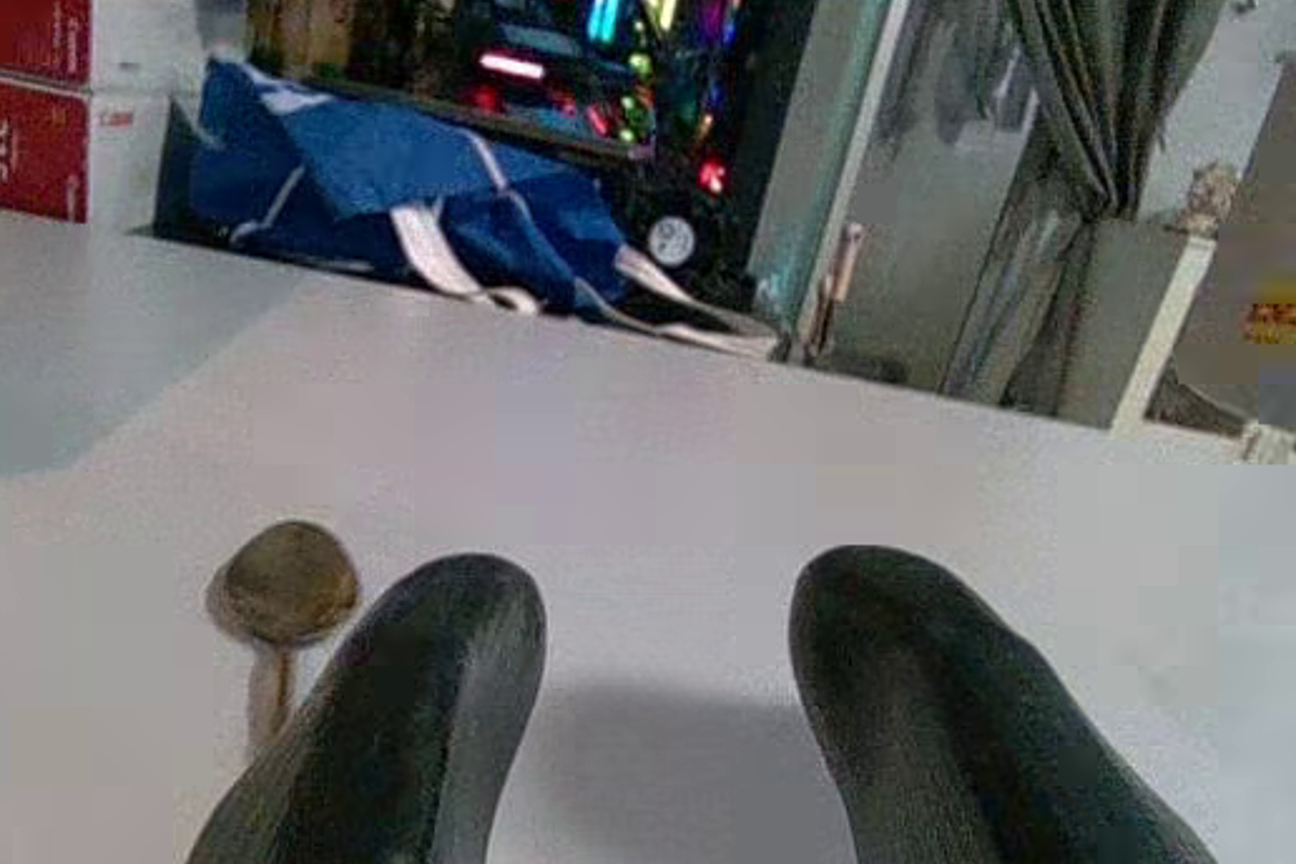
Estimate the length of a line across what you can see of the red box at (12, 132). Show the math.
Real span ≈ 8.3 cm
Opposite edges: (1, 205), (20, 83)
Span in the image = sqrt((20 - 1)^2 + (205 - 83)^2) = 123 px
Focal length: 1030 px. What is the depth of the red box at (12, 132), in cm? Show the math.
Depth = focal length * real span / span in the image = 1030 * 8.3 / 123 = 69.5 cm
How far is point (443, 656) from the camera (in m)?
0.077
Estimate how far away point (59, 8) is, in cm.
65.8
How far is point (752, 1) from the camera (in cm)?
109.2
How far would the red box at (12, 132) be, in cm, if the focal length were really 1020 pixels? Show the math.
Depth = focal length * real span / span in the image = 1020 * 8.3 / 123 = 68.8 cm
